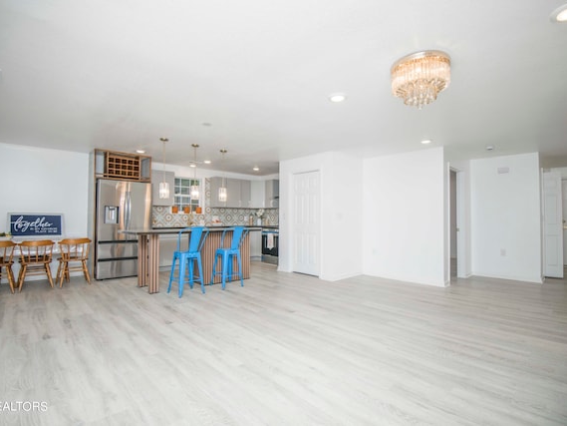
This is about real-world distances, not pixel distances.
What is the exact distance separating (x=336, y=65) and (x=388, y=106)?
45.4 inches

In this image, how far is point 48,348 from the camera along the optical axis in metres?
2.52

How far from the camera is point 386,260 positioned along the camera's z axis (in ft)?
19.4

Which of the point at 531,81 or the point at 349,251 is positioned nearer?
the point at 531,81

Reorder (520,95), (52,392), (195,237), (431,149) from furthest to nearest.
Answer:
(431,149)
(195,237)
(520,95)
(52,392)

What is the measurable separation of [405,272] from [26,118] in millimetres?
6173

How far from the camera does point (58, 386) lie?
6.43 feet

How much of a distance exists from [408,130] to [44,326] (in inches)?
192

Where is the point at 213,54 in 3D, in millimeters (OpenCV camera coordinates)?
(-518, -1171, 2229)

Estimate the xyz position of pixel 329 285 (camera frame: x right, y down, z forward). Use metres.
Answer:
(0.76, 1.22, 5.10)

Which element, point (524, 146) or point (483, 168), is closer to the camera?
point (524, 146)

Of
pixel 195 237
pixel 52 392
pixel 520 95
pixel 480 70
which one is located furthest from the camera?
pixel 195 237

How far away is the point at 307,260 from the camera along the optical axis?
599 centimetres

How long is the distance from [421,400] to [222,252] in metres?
3.53

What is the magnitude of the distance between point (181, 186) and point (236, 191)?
1.44 metres

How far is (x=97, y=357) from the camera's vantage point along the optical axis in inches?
93.4

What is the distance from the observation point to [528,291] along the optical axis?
479 cm

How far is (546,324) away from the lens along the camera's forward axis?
10.8ft

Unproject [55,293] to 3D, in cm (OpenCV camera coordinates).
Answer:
(-334, 118, 436)

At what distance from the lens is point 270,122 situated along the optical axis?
3.84 m

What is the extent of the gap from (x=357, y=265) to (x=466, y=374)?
12.9 feet

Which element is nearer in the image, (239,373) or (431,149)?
(239,373)

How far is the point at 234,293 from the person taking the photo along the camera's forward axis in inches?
177
